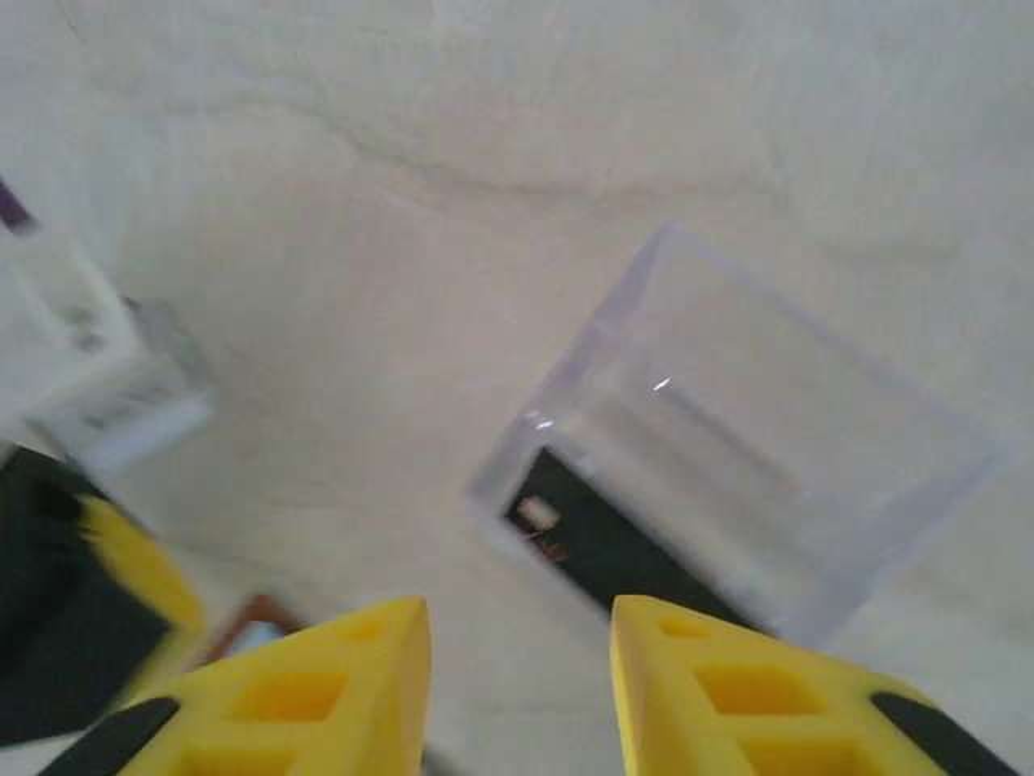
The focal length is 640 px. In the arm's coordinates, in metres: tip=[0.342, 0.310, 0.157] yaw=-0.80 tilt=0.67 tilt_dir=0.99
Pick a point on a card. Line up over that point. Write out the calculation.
Card: pixel (622, 537)
Going straight down, the gripper lands at: (580, 567)
Offset right in the image ≈ 0.014 m
Offset up in the image ≈ 0.009 m
Image right, in the arm's axes = (cos(yaw), sin(yaw)) = (cos(-0.80), sin(-0.80)) = (0.697, -0.717)
Image up, in the arm's axes = (-sin(yaw), cos(yaw)) = (0.717, 0.697)
Move = offset right × image right + offset up × image up = 0.014 × (0.697, -0.717) + 0.009 × (0.717, 0.697) = (0.016, -0.004) m
Goal = tip + move = (0.342, 0.310) + (0.016, -0.004) = (0.358, 0.306) m
Length of the move = √(0.016² + (-0.004)²) = 0.016 m
Already lined up (within 0.02 m)? 0.016 < 0.02, so yes
